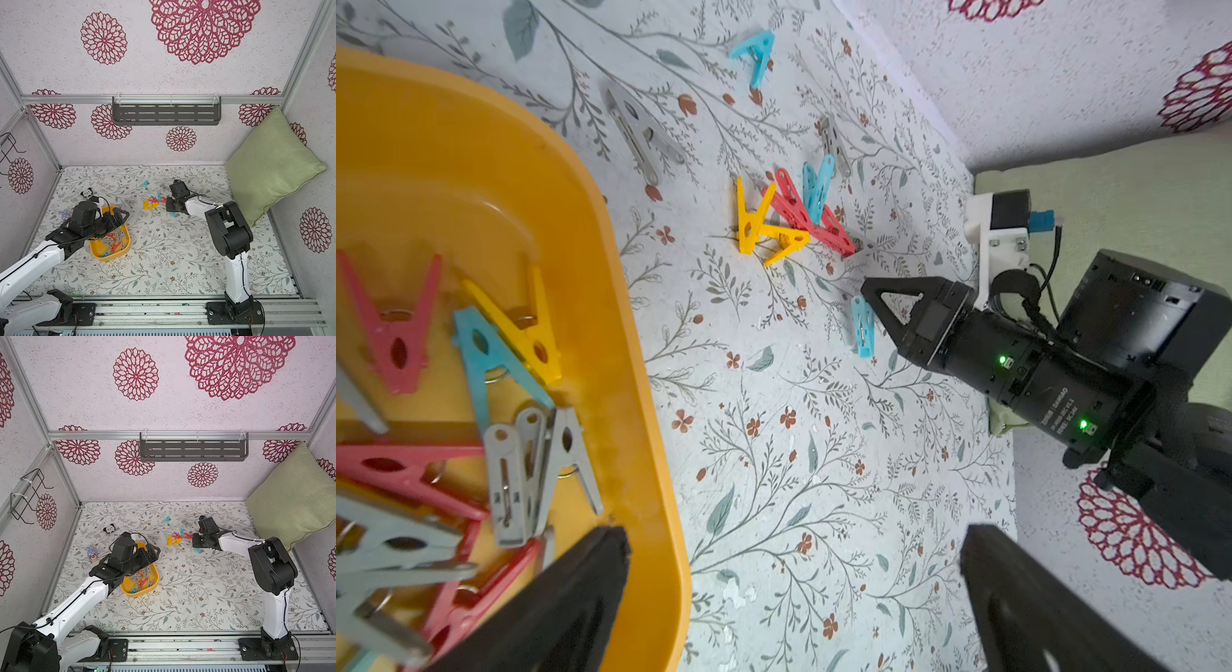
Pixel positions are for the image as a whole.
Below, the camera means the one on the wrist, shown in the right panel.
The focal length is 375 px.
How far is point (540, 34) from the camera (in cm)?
21.4
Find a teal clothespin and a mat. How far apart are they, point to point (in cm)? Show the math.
Teal clothespin: pixel (862, 325), depth ≈ 38.5 cm
Mat: pixel (817, 464), depth ≈ 32.4 cm
Difference in the image plane ≈ 12.4 cm
Depth difference = 38.5 - 32.4 = 6.1 cm
Total distance = sqrt(difference in the image plane^2 + depth difference^2) = sqrt(12.4^2 + 6.1^2) = 13.8 cm
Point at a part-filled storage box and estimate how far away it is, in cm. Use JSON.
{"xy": [579, 325], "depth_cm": 18.5}
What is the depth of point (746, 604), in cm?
26.3
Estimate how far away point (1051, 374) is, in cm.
24.8
